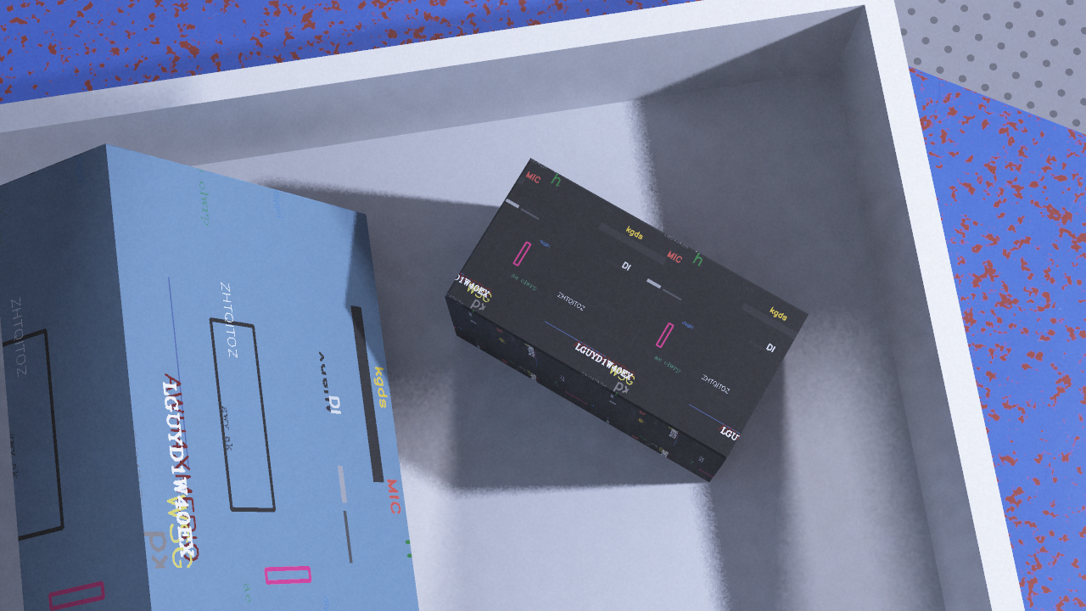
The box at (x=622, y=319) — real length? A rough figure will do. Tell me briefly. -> 12 centimeters.
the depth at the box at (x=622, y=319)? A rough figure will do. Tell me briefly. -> Approximately 63 centimeters.
